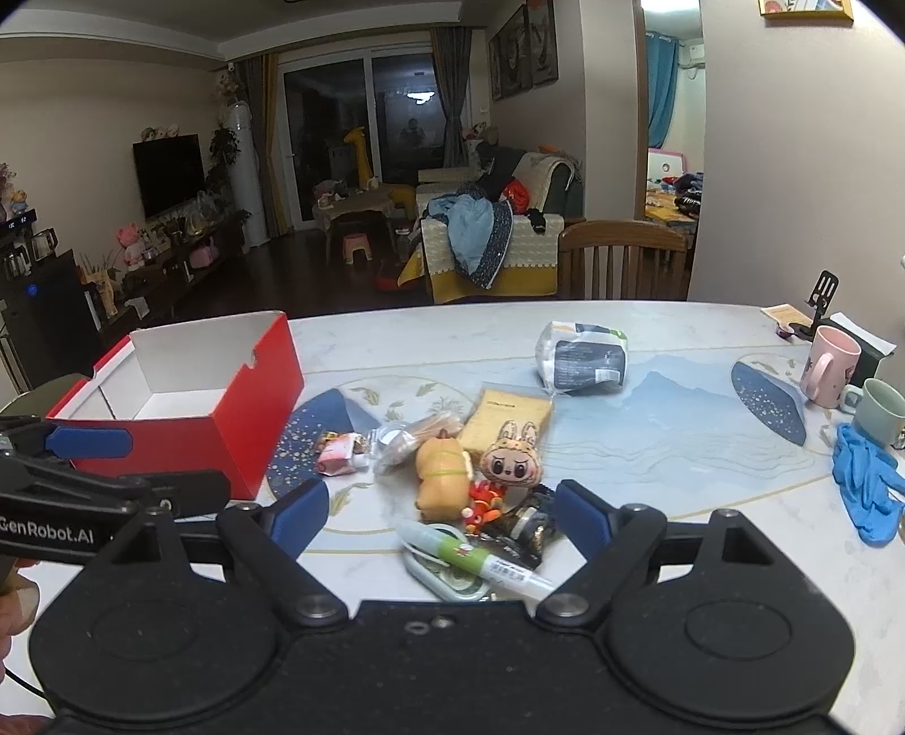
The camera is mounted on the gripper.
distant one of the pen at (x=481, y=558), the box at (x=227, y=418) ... box
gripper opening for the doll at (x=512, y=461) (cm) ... 5
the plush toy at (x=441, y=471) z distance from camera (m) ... 0.34
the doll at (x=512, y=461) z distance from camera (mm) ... 342
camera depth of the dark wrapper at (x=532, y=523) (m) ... 0.31
